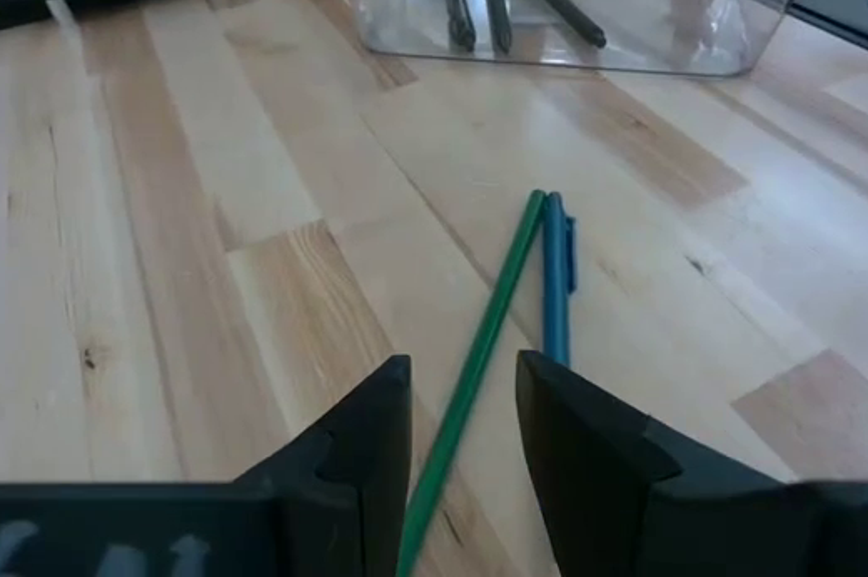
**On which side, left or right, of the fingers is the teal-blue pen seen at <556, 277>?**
right

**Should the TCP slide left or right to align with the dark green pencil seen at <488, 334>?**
right

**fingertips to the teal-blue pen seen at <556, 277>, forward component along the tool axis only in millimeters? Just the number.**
98

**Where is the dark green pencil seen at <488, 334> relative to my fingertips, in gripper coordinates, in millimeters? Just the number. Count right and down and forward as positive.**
(17, 29, 81)

